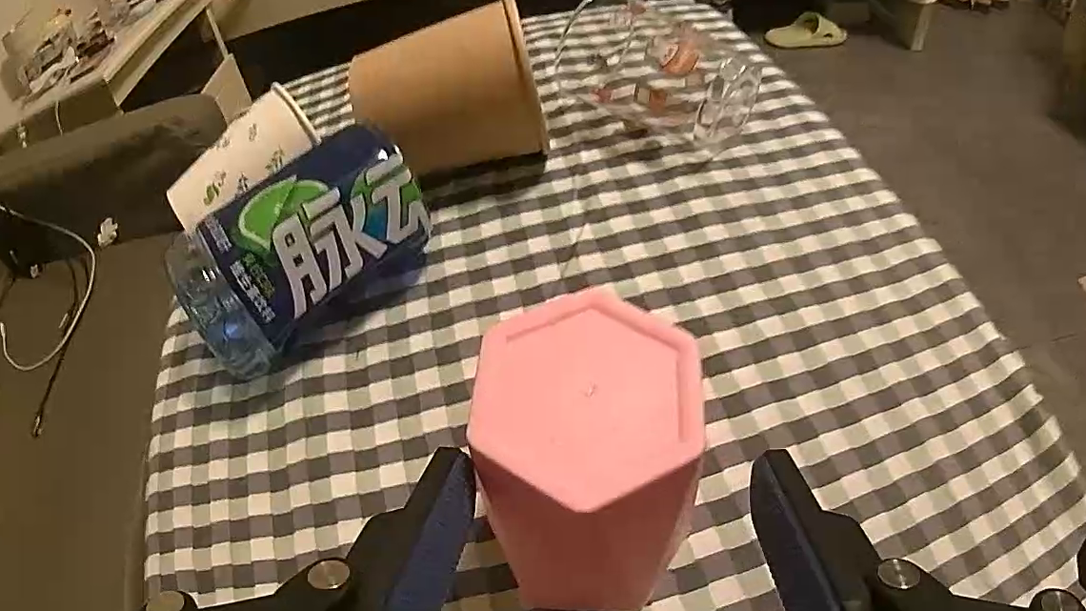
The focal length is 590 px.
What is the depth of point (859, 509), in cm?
19.2
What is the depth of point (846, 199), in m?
0.29
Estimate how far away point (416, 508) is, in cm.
9.2
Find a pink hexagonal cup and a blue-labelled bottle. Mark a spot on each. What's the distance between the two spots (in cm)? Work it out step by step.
Pink hexagonal cup: at (589, 451), depth ≈ 11.0 cm
Blue-labelled bottle: at (309, 249), depth ≈ 20.8 cm
Difference across the image ≈ 12.5 cm
Depth difference = 20.8 − 11.0 = 9.8 cm
Total distance = √(difference across the image² + depth difference²) = √(12.5² + 9.8²) = 15.9 cm
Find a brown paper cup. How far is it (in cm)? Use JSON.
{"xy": [451, 93], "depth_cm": 25.2}
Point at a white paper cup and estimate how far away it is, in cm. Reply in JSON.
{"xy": [236, 159], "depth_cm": 23.5}
